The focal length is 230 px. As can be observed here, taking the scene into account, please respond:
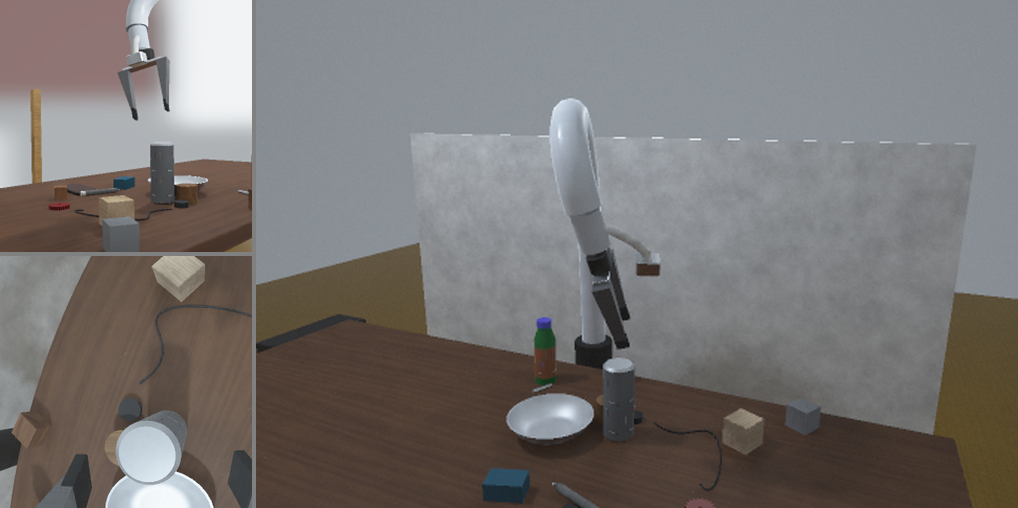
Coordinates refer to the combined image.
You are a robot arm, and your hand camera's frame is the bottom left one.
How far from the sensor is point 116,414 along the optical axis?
0.318 m

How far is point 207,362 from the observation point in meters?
0.285

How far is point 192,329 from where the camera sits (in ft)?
0.962

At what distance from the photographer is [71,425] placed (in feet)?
1.110

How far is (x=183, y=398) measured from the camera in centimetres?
29.1

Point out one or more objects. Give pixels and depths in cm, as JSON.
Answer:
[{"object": "cap", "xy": [130, 409], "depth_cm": 30.0}, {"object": "can", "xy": [152, 448], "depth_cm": 16.6}, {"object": "block", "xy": [179, 272], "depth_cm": 25.4}]

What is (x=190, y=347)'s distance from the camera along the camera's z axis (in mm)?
293

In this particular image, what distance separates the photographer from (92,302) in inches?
13.39
